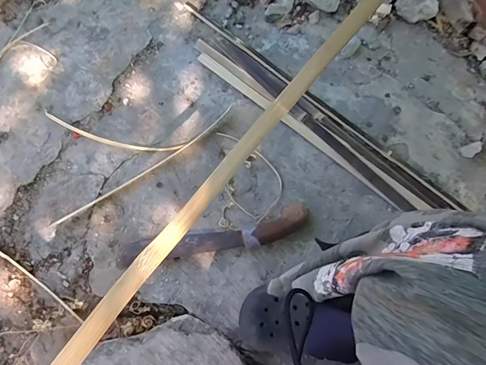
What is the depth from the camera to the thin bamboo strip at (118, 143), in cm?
80.4
